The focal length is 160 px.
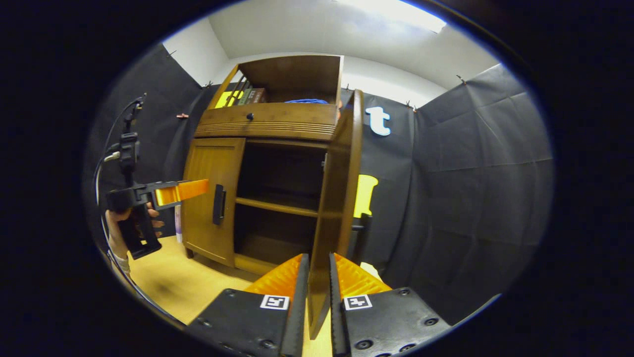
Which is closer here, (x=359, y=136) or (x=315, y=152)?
(x=359, y=136)

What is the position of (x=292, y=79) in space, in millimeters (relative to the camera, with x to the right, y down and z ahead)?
(-145, -663, 717)

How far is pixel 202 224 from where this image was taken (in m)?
0.442

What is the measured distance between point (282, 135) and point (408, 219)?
3.217 ft

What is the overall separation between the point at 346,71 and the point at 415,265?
191.0 centimetres

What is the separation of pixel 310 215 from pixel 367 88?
132.9 cm

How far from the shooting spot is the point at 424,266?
67.3 centimetres

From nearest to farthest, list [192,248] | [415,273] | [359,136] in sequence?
[359,136], [192,248], [415,273]

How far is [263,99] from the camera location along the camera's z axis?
0.748m

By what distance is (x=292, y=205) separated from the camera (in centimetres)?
58.7

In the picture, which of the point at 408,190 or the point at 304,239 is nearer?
the point at 304,239

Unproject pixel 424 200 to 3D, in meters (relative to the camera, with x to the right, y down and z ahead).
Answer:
(0.679, 0.131, 0.846)

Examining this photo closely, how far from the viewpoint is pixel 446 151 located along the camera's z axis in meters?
0.713

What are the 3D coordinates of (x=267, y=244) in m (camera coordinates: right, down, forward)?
(-0.278, 0.386, 0.785)

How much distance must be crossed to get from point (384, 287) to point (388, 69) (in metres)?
2.085

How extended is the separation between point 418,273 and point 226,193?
1.139m

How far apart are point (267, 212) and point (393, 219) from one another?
817 millimetres

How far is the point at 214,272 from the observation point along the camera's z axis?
0.461 m

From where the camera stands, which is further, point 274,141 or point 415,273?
point 415,273

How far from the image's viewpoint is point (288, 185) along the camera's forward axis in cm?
79.3

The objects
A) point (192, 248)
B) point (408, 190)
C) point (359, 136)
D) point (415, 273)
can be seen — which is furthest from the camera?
point (408, 190)

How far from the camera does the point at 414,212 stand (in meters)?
0.904

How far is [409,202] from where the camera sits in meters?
0.957
